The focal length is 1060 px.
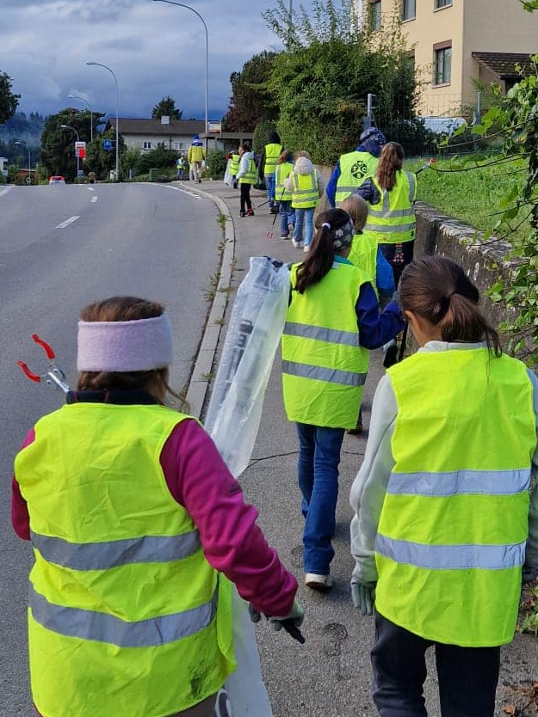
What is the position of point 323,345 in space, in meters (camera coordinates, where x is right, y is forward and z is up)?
(0.25, 4.93, 0.07)

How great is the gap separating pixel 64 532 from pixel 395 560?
0.96m

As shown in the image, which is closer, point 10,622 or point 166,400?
point 166,400

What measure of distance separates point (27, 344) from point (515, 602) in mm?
8388

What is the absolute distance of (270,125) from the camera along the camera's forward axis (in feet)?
105

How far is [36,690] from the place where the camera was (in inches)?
107

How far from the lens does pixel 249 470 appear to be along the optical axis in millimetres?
6906

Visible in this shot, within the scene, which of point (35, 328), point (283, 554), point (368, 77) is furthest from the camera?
point (368, 77)

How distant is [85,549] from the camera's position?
2.59m

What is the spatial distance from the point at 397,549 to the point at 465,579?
0.20 m

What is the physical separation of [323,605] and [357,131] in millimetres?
19324

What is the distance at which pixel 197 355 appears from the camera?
32.9 ft

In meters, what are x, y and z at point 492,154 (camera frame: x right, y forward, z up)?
(1.13, 5.21, 1.03)

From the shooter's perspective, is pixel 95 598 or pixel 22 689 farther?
pixel 22 689

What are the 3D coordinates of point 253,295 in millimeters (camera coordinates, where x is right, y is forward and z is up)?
(-56, 3962, 244)

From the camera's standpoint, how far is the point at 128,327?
2.57 m

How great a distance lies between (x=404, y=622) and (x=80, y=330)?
1198 millimetres

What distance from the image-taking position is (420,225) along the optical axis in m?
11.8

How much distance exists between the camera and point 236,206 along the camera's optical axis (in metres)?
27.4

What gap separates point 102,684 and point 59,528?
14.9 inches

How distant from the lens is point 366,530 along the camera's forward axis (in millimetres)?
3179

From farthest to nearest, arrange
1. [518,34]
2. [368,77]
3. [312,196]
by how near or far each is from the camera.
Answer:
1. [518,34]
2. [368,77]
3. [312,196]

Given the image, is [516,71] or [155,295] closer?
[516,71]
